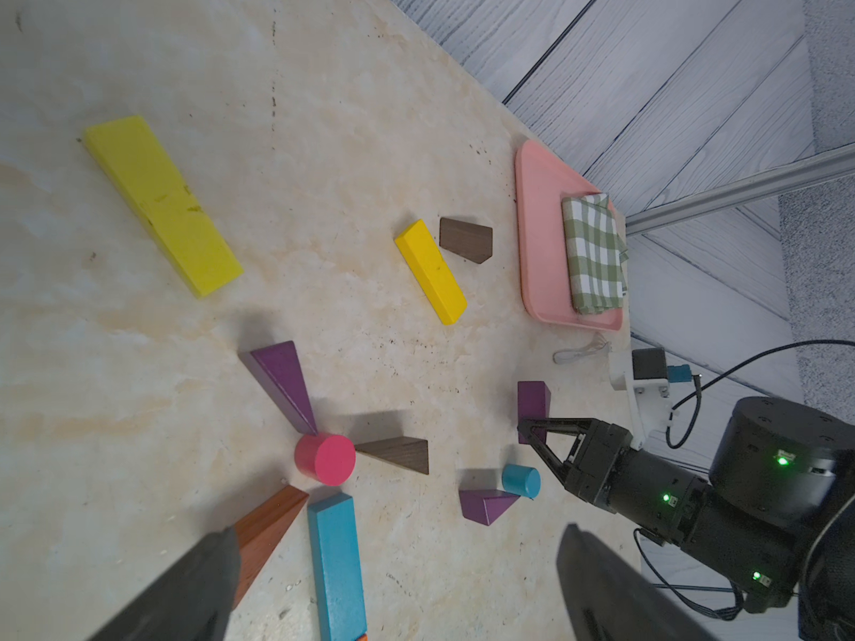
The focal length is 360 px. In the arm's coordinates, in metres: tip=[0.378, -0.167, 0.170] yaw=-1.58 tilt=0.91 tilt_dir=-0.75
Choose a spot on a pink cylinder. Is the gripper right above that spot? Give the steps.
Pink cylinder: pixel (324, 452)
Going straight down, the gripper lands at: (216, 463)
Error right in the picture ≈ 0.055 m
Error up in the picture ≈ 0.005 m
Picture right, in the arm's axes = (cos(yaw), sin(yaw)) = (cos(-1.58), sin(-1.58)) = (-0.009, -1.000)
Picture up, in the arm's axes = (-sin(yaw), cos(yaw)) = (1.000, -0.009)
Move = error right × picture right + error up × picture up = 0.055 × (-0.009, -1.000) + 0.005 × (1.000, -0.009) = (0.005, -0.055) m
Target = tip + move = (0.378, -0.167) + (0.005, -0.055) = (0.383, -0.222) m
Distance to move = √(0.005² + (-0.055)²) = 0.055 m
Lined up (within 0.02 m)? 0.055 ≥ 0.02, so no
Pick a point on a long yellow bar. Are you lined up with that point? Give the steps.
Long yellow bar: pixel (124, 148)
Going straight down, the gripper lands at: (216, 463)
Error right in the picture ≈ -0.058 m
Error up in the picture ≈ 0.154 m
Picture right, in the arm's axes = (cos(yaw), sin(yaw)) = (cos(-1.58), sin(-1.58)) = (-0.009, -1.000)
Picture up, in the arm's axes = (-sin(yaw), cos(yaw)) = (1.000, -0.009)
Move = error right × picture right + error up × picture up = -0.058 × (-0.009, -1.000) + 0.154 × (1.000, -0.009) = (0.155, 0.057) m
Target = tip + move = (0.378, -0.167) + (0.155, 0.057) = (0.533, -0.110) m
Distance to move = √(0.155² + 0.057²) = 0.165 m
Lined up (within 0.02 m)? 0.165 ≥ 0.02, so no
